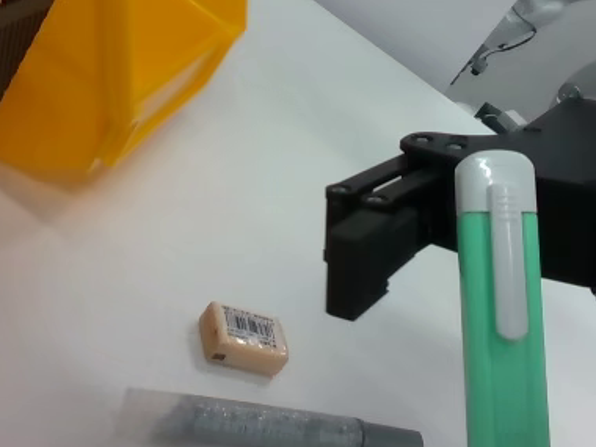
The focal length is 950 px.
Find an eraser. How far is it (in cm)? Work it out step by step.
Pixel: (243, 336)
Edge pixels: (198, 328), (287, 353)
Size in pixels = sqrt((287 - 198)^2 + (353 - 328)^2) = 92 px
Physical size: about 3.6 cm
Depth = focal length * physical size / size in pixels = 950 * 3.6 / 92 = 37.2 cm
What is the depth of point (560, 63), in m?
2.624
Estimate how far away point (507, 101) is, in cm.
269.7
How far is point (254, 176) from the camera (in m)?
0.493
